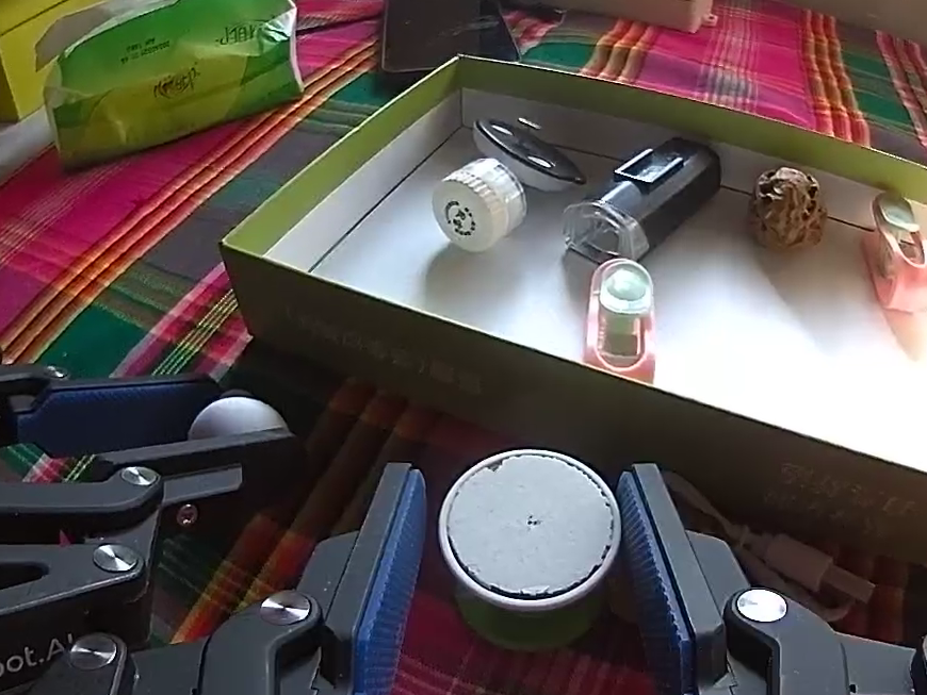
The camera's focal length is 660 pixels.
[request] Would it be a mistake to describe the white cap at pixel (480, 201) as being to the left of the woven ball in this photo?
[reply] no
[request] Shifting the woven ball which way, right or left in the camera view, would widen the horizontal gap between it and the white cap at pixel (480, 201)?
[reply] right
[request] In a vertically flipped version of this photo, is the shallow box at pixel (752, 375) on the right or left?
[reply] right
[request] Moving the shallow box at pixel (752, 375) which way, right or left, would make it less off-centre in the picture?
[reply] left
